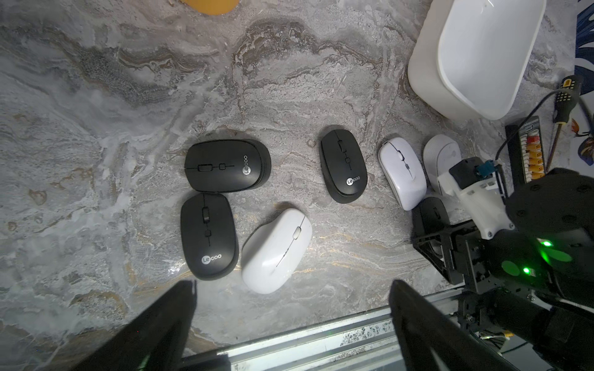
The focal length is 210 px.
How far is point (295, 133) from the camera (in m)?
0.284
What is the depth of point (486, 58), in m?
0.344
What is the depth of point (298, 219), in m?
0.270
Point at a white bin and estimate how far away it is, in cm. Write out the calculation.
Pixel: (427, 73)
Edges: (420, 32), (525, 69)
Span in pixels = √((525 − 420)² + (69 − 32)²) = 111 px
Physical span ≈ 16.0 cm
Distance = focal length × physical span ÷ span in pixels = 210 × 16.0 ÷ 111 = 30.3 cm
